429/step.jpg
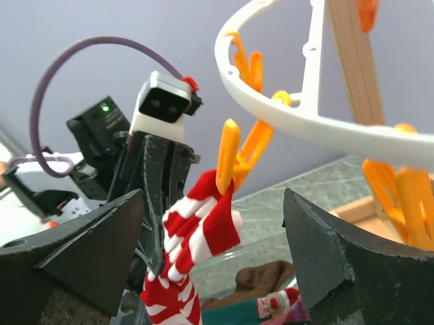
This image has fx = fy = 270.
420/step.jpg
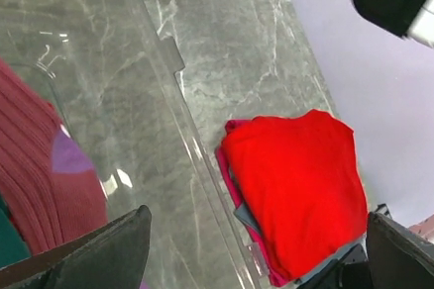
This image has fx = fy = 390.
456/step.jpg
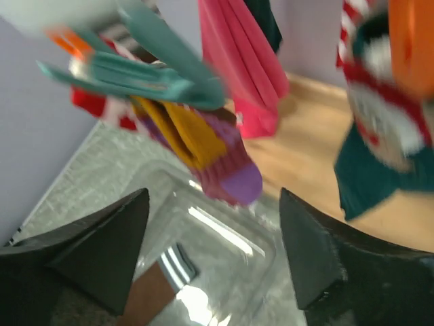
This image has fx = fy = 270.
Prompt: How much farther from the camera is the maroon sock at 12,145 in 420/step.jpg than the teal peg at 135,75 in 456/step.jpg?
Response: 0.143 m

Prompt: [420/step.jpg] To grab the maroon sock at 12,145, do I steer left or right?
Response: left

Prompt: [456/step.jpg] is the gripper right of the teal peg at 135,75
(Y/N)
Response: Y

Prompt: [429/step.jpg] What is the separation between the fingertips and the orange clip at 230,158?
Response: approximately 0.034 m

